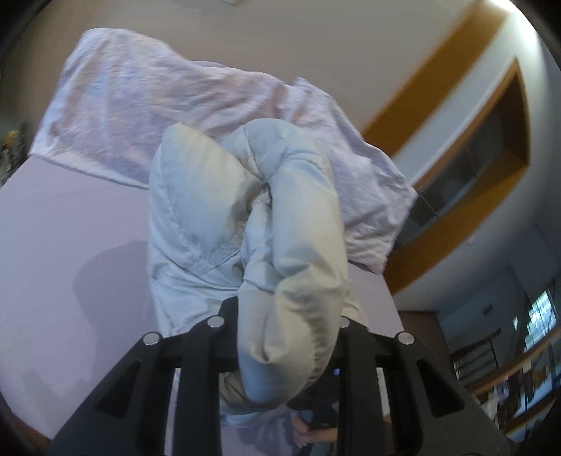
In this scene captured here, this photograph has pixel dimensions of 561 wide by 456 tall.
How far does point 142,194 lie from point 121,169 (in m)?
0.094

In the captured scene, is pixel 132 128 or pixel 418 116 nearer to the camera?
pixel 132 128

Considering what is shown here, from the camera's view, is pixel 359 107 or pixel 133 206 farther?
pixel 359 107

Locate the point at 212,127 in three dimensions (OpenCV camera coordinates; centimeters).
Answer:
(-12.9, -19.4, 37.0)

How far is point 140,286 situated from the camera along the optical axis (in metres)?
0.223

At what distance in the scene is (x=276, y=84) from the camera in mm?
383

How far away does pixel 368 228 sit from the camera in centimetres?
56.4

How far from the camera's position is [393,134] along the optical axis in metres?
0.556

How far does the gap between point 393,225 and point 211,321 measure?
629 millimetres

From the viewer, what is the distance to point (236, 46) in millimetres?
330

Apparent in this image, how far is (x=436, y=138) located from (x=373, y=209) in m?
0.390

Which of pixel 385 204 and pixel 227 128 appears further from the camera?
pixel 385 204

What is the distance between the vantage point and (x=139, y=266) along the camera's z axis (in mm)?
240

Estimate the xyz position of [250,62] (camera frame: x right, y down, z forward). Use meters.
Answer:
(-0.062, -0.366, 0.368)

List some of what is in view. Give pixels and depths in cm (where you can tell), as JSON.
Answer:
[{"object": "crumpled patterned pillow", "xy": [140, 98], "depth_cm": 28.0}, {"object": "puffy pale beige jacket", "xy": [217, 210]}, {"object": "wood-framed niche", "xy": [491, 147]}, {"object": "lilac bed sheet", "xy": [70, 228]}]

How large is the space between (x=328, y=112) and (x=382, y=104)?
20.3 centimetres

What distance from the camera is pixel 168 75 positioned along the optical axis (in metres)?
0.283

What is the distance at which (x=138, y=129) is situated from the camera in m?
0.311
